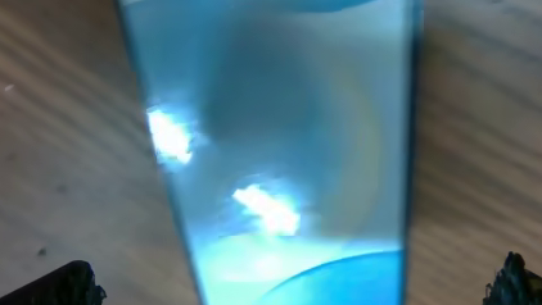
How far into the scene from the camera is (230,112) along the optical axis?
0.390 ft

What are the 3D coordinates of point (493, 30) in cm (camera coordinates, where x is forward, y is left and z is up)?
(10.6, -6.0, 3.3)

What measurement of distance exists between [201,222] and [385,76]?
3.00 inches

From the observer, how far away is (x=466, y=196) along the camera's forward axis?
0.433 feet

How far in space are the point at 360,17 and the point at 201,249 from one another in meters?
0.093

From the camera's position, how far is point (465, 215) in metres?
0.136

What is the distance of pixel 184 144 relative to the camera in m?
0.127

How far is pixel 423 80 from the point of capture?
0.115 metres

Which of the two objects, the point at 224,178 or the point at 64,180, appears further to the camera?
the point at 64,180

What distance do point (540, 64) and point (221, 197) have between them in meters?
0.101

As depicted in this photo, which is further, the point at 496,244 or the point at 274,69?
the point at 496,244

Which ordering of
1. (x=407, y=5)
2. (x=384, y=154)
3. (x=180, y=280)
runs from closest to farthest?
(x=407, y=5)
(x=384, y=154)
(x=180, y=280)

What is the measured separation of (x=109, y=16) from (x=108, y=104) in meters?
0.028

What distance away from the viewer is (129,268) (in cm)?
17.0

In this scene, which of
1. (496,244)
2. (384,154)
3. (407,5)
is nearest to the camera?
(407,5)

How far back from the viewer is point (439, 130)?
0.401 feet

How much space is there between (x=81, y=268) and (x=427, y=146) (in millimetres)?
98

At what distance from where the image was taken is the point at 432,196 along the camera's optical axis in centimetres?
13.4

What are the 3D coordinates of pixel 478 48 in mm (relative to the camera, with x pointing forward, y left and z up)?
(109, -57, 29)

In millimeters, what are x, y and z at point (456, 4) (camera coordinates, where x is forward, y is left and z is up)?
(104, -49, 39)

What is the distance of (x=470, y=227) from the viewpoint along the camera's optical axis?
0.138m

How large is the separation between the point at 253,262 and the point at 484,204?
80 millimetres

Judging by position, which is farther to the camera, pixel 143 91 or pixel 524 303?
pixel 143 91
